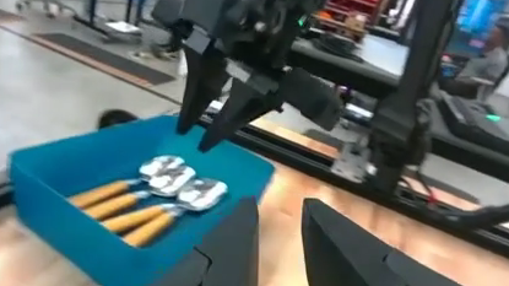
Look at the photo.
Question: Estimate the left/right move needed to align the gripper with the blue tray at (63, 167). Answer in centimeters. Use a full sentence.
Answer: Measured left/right from the fingertips, the blue tray at (63, 167) sits 21.2 cm left.

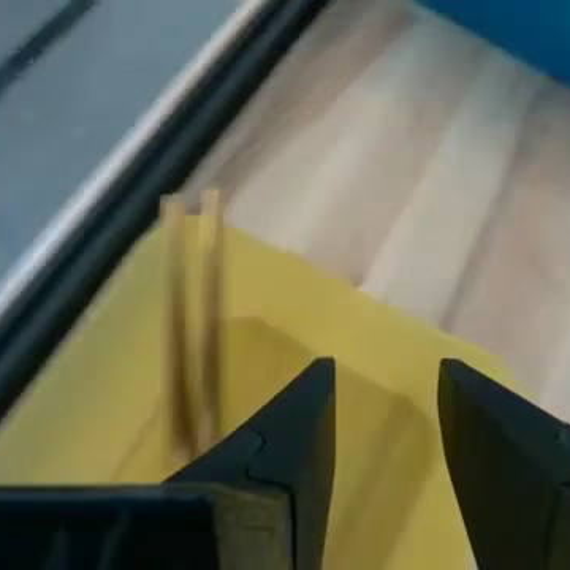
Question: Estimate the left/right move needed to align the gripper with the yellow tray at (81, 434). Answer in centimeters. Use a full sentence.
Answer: Measured left/right from the fingertips, the yellow tray at (81, 434) sits 11.2 cm left.

